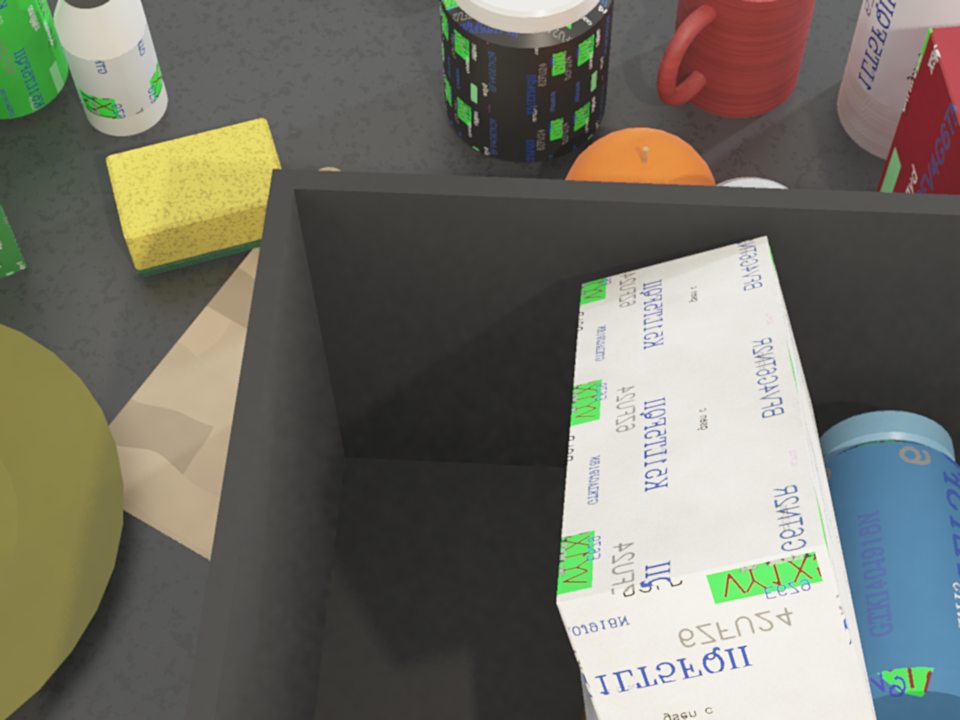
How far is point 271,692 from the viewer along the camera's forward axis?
1.971ft

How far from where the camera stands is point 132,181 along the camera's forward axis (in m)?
0.83

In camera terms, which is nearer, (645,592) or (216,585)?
(645,592)

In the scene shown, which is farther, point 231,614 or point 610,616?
point 231,614

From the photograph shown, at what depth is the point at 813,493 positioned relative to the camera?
1.411 ft

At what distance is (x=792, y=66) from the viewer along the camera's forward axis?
876 mm

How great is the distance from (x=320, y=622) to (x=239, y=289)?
201 mm

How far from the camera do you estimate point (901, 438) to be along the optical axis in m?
0.65

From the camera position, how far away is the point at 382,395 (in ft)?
2.40

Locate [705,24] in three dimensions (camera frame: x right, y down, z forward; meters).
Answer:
(0.116, -0.173, 0.830)

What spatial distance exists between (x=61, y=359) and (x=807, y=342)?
381 millimetres

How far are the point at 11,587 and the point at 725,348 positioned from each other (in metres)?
0.39

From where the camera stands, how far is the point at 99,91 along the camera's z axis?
86.4cm

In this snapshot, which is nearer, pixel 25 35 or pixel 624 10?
pixel 25 35

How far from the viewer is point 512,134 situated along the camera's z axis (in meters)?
0.85

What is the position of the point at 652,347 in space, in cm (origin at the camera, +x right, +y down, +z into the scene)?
(5.8, -0.4, 54.1)

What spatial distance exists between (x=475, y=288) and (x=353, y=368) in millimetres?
88
